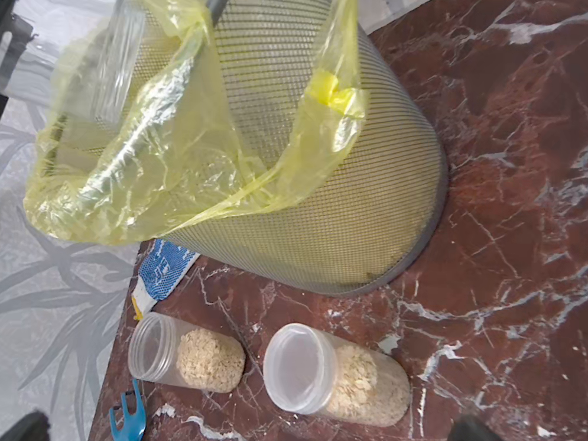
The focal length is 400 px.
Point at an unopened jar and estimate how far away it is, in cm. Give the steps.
Location: (326, 376)
Opposite edges: (324, 415), (349, 342)
Size in the image = √((349 − 324)² + (415 − 342)²) = 77 px
Actual size ≈ 5.3 cm
Depth = focal length × actual size / size in the image = 400 × 5.3 / 77 = 27.5 cm
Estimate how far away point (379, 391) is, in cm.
29.9
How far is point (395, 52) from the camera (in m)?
0.481
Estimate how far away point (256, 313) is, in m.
0.493
